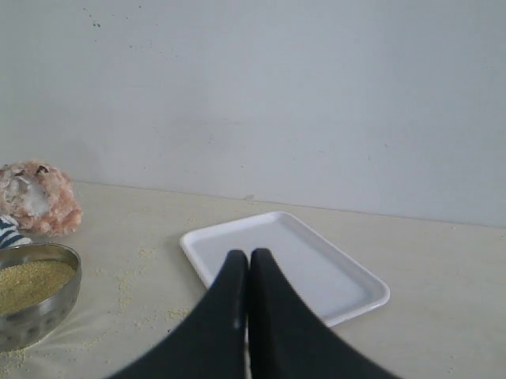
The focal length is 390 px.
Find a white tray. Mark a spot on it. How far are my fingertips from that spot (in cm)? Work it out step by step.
Where the fingertips would meet: pixel (249, 276), depth ≈ 12.0 cm
White tray: pixel (340, 290), depth ≈ 48.0 cm
Ahead = object depth - fingertip depth = 48.0 - 12.0 = 36.0 cm
Right of the fingertips ≈ 11.0 cm
Down from the fingertips ≈ 11.2 cm
Distance = √(ahead² + right² + down²) = √(36.0² + 11.0² + 11.2²) = 39.3 cm
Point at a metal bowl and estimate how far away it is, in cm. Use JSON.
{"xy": [25, 327], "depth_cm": 36.8}
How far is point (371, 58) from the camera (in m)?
0.575
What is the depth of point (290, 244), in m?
0.583
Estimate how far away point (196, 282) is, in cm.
50.1
